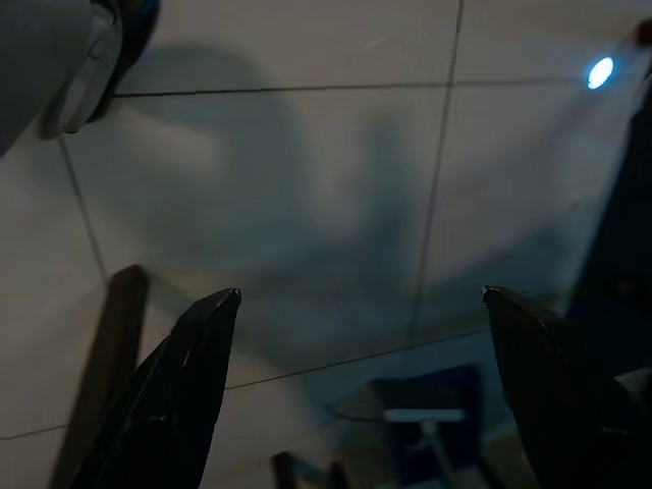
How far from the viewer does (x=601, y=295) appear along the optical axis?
1028 millimetres

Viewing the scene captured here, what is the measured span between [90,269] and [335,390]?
0.57 metres

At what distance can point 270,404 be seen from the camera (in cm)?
86.5

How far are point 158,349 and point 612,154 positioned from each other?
40.88 inches

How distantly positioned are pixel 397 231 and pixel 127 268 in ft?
1.57

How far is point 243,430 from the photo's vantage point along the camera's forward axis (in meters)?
0.87

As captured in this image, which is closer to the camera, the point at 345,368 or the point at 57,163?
the point at 57,163

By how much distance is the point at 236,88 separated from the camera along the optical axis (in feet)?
1.79

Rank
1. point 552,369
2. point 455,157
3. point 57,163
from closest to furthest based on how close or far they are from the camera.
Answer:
1. point 552,369
2. point 57,163
3. point 455,157

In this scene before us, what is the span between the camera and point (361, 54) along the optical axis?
0.58 meters

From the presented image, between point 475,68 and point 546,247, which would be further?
point 546,247

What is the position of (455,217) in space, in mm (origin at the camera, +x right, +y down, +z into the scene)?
(255, -44, 812)

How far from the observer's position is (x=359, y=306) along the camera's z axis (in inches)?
33.16

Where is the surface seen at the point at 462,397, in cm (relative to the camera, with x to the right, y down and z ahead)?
(33.5, 39.3, 101.8)

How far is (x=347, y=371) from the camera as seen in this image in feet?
2.98

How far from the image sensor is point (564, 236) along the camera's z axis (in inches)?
36.11

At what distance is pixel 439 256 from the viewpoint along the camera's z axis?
2.745 feet

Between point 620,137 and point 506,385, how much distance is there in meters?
0.99

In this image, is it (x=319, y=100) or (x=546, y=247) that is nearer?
(x=319, y=100)

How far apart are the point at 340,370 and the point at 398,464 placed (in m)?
0.32

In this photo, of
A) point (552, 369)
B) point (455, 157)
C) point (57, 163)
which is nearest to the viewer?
point (552, 369)

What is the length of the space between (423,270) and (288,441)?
49.7 cm

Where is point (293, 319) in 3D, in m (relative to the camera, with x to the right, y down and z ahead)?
(-0.066, 0.158, 0.816)
